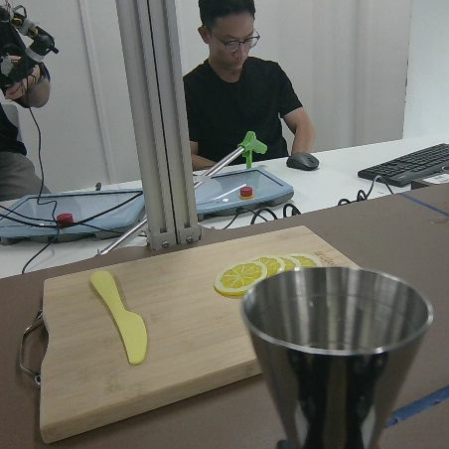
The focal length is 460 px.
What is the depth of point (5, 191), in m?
1.211
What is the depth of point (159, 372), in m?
0.372
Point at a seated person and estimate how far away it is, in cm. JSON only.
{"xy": [239, 88], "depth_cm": 169.9}
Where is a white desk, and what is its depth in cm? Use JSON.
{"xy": [324, 184], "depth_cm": 120.4}
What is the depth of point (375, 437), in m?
0.174
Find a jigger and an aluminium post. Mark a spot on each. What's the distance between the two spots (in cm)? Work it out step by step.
Jigger: pixel (336, 356), depth ~ 15.9 cm
Aluminium post: pixel (164, 106), depth ~ 55.5 cm
Difference across the image ~ 25.0 cm
Depth difference = 55.5 - 15.9 = 39.6 cm
Distance = sqrt(difference across the image**2 + depth difference**2) = sqrt(25.0**2 + 39.6**2) = 46.8 cm
